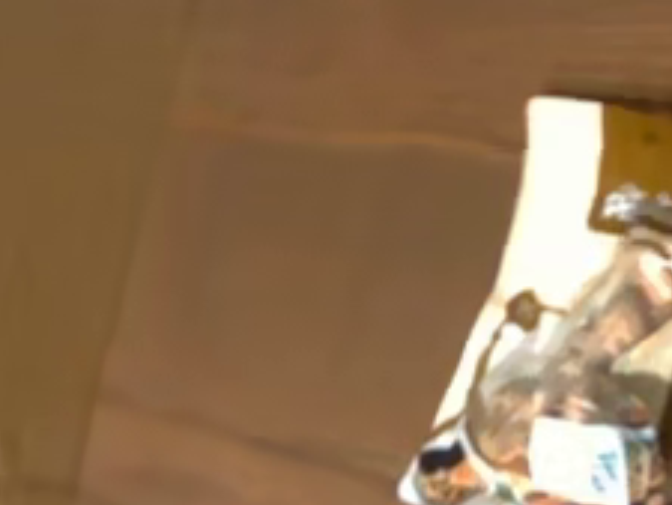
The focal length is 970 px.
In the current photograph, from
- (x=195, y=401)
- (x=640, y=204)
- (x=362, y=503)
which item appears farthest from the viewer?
(x=195, y=401)

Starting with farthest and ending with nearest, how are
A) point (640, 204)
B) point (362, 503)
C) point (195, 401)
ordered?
point (195, 401) → point (362, 503) → point (640, 204)

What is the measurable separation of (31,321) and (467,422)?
11.54 inches

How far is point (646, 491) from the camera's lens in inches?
16.73

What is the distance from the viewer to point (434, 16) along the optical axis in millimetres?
591

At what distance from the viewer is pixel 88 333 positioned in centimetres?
66.7

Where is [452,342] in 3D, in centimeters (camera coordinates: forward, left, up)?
(53.8, -6.6, -5.0)

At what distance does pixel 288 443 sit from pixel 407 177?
17.4 centimetres

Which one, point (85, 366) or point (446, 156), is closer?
point (446, 156)

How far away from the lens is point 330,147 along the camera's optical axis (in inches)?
24.09

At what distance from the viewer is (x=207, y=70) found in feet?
2.237

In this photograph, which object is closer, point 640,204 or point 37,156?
point 640,204

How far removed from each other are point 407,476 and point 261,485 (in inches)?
4.46

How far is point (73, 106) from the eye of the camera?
2.115ft

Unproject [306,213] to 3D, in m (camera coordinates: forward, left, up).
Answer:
(0.611, 0.017, 0.024)

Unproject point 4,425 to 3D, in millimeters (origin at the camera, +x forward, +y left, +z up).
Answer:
(624, 205, -109)

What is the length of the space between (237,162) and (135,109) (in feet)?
0.280

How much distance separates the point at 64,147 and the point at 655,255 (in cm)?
38.3

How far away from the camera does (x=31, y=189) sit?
0.626m

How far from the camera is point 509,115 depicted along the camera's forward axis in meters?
0.549

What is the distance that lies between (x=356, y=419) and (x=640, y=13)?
0.276 m

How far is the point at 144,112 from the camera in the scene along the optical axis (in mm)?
684
